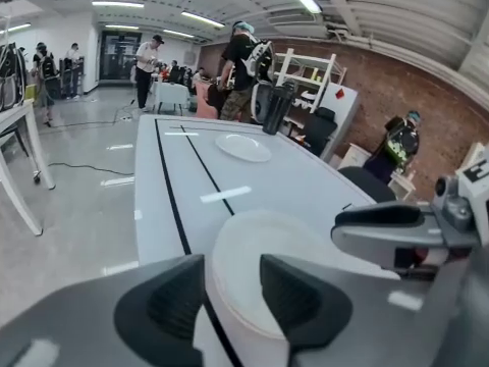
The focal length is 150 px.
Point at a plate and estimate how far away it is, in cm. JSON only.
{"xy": [238, 146], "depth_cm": 41.4}
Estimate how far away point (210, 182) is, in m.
0.258
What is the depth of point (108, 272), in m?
0.680
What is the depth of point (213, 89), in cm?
185.4
